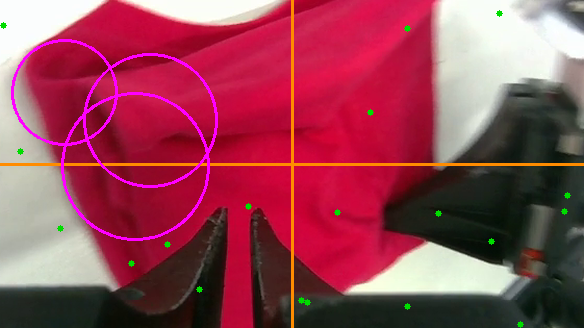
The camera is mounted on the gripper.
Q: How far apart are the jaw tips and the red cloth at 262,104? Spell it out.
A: Seven centimetres
